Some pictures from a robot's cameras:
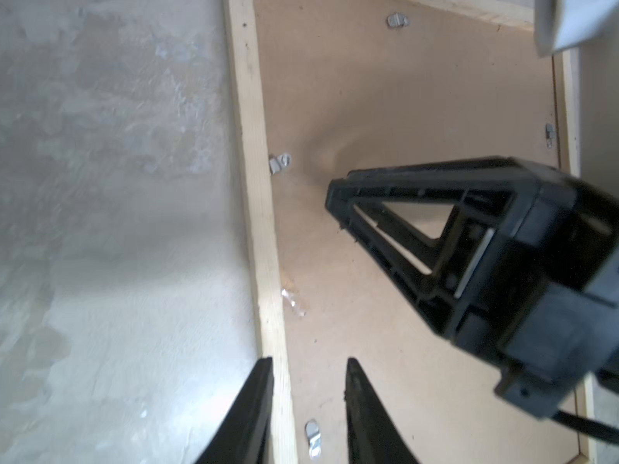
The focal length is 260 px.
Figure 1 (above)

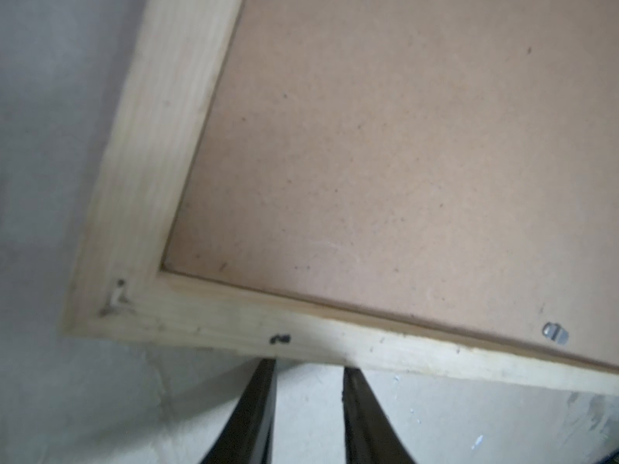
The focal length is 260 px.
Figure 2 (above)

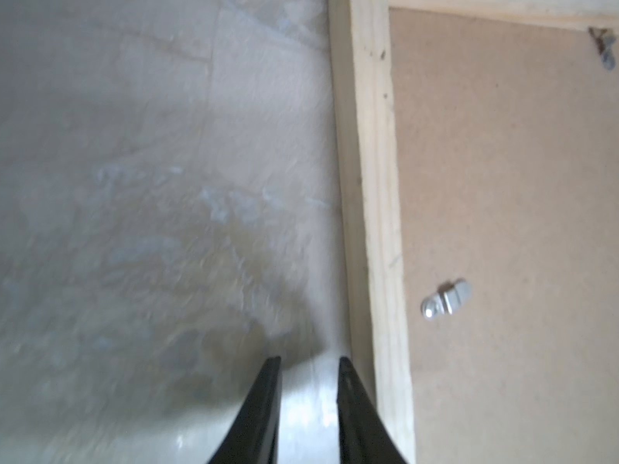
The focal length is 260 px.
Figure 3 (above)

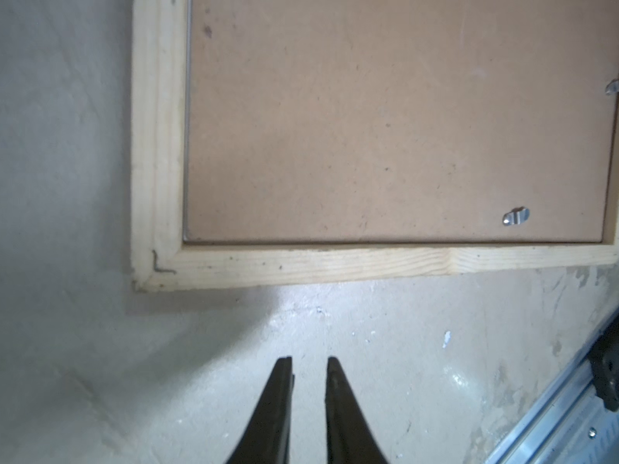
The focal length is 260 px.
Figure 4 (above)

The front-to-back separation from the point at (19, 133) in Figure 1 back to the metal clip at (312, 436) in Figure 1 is 2.3 inches.
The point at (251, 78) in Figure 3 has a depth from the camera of 3.9 inches.
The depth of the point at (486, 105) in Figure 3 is 4.9 inches.
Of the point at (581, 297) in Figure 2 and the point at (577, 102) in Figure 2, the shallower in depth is the point at (577, 102) in Figure 2.
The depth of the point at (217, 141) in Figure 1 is 6.1 inches.
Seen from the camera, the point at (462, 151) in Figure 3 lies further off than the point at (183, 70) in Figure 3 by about 1.1 inches.
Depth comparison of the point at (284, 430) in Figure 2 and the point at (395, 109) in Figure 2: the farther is the point at (284, 430) in Figure 2.
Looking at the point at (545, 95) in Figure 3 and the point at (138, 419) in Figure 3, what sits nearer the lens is the point at (138, 419) in Figure 3.
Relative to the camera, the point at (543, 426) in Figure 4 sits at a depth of 9.2 inches.
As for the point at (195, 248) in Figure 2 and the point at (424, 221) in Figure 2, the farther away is the point at (424, 221) in Figure 2.
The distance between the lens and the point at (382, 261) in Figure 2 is 3.9 inches.
